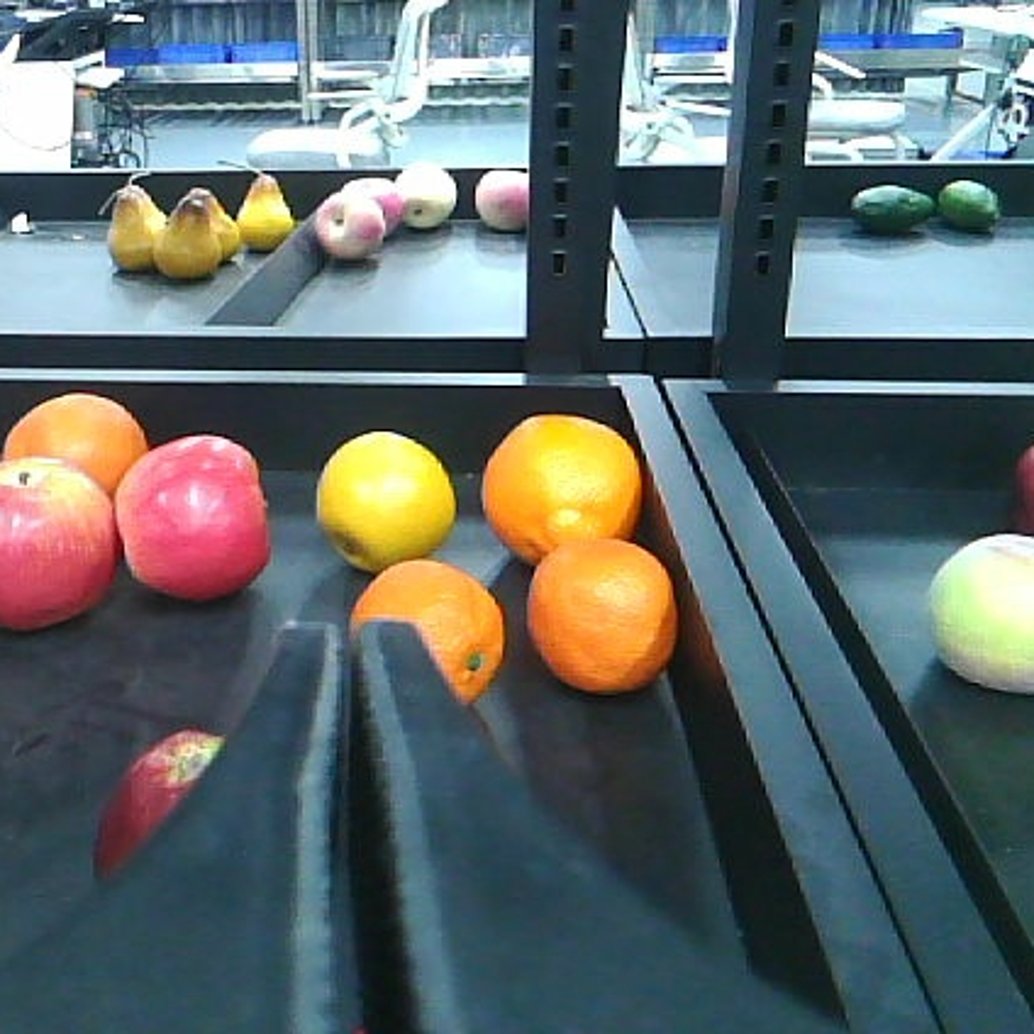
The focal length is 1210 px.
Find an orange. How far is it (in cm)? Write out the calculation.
Pixel: (427, 593)
Endpoints: (374, 581), (501, 659)
Size in the image = √((501 − 374)² + (659 − 581)²) = 149 px
Physical size ≈ 7.1 cm
Depth = focal length × physical size / size in the image = 1210 × 7.1 / 149 = 57.7 cm
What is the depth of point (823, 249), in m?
1.379
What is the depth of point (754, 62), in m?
0.750
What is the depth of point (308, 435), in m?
0.863
